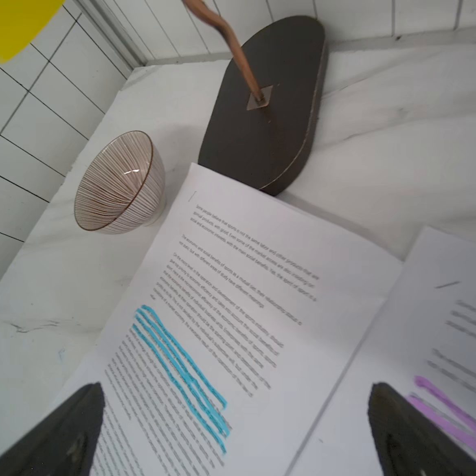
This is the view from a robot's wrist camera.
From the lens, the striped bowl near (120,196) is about thirty-four centimetres away.
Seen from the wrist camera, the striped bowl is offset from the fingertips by fourteen centimetres left.
